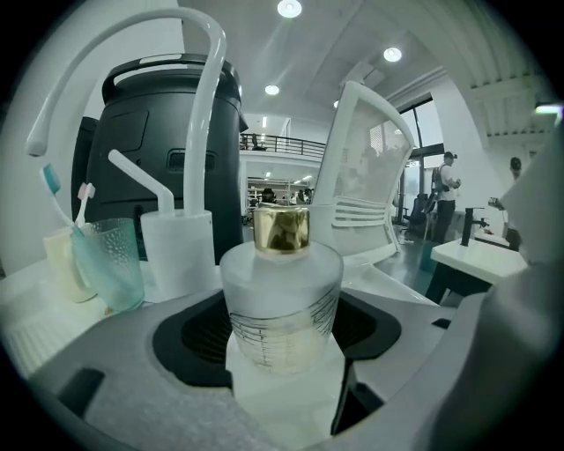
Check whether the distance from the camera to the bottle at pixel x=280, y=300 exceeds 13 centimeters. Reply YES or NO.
NO
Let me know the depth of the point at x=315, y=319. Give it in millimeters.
69 millimeters
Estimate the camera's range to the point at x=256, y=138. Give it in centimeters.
496.3 centimeters
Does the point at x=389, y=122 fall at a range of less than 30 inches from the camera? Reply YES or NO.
YES
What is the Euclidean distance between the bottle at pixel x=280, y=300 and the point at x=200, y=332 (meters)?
0.059 meters
